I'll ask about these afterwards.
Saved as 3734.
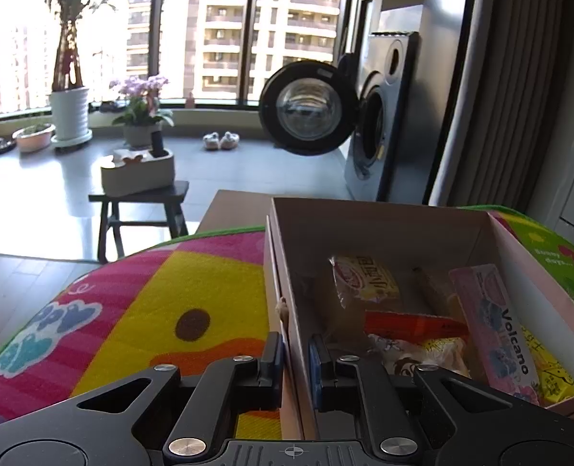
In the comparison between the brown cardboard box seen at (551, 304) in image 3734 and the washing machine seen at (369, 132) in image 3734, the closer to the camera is the brown cardboard box.
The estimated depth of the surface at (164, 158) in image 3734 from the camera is 107cm.
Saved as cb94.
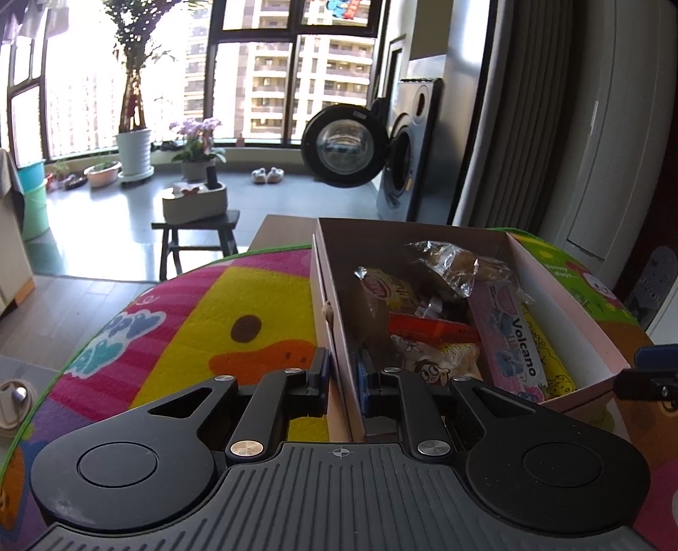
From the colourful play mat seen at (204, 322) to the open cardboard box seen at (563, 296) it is 29cm.
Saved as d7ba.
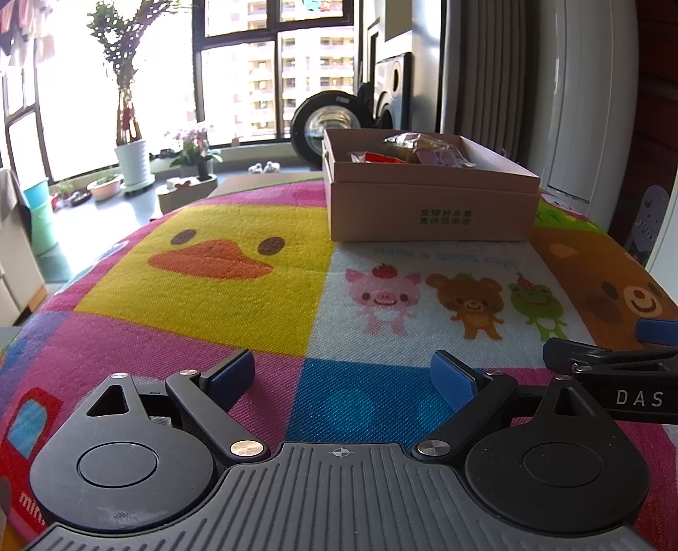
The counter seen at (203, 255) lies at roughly 24cm from the camera.
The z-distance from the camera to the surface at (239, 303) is 20cm.
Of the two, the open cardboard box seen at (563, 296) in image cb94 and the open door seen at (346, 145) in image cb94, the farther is the open door.
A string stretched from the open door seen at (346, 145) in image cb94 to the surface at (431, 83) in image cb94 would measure 74cm.
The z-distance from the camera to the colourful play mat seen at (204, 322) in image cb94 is 23cm.
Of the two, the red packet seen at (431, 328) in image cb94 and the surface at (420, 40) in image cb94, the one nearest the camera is the red packet seen at (431, 328) in image cb94.
